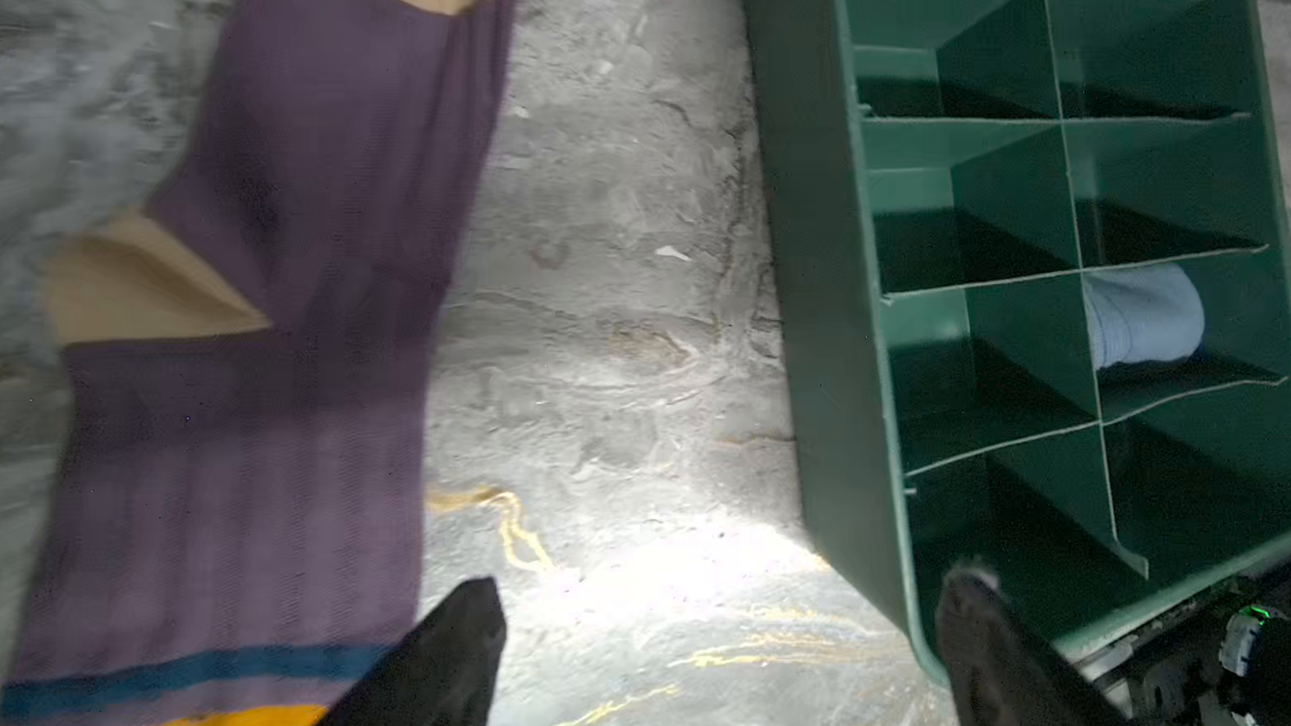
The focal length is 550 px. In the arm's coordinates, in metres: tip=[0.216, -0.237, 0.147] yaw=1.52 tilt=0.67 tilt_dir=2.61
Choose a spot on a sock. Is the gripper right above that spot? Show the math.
Sock: pixel (243, 314)
Spot straight below the gripper: (601, 477)
Error right in the image ≈ -0.120 m
Error up in the image ≈ 0.057 m
Image right, in the arm's axes = (cos(yaw), sin(yaw)) = (cos(1.52), sin(1.52)) = (0.051, 0.999)
Image up, in the arm's axes = (-sin(yaw), cos(yaw)) = (-0.999, 0.051)
Move = error right · image right + error up · image up = -0.120 · (0.051, 0.999) + 0.057 · (-0.999, 0.051) = (-0.063, -0.117) m
New position = tip + move = (0.216, -0.237) + (-0.063, -0.117) = (0.153, -0.354) m
Length of the move = √((-0.063)² + (-0.117)²) = 0.133 m
Lined up (within 0.02 m)? 0.133 ≥ 0.02, so no
